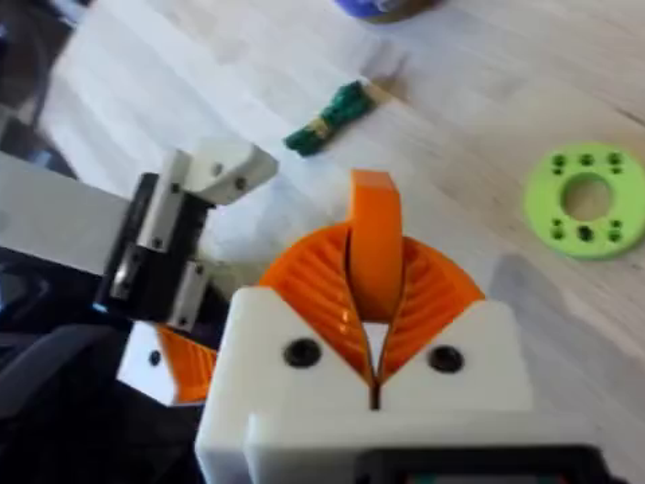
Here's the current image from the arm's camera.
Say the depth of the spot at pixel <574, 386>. That's 35.0 centimetres.
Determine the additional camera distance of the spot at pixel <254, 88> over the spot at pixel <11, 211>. 29.2 centimetres.
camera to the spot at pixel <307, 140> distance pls Estimated at 51.5 centimetres.
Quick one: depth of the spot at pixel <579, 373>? Roughly 35.0 centimetres from the viewpoint.
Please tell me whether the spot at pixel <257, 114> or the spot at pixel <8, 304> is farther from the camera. The spot at pixel <257, 114> is more distant.
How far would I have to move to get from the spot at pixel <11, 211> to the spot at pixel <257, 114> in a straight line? It comes to 33.0 centimetres.
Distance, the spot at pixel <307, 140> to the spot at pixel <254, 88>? Just about 14.0 centimetres.
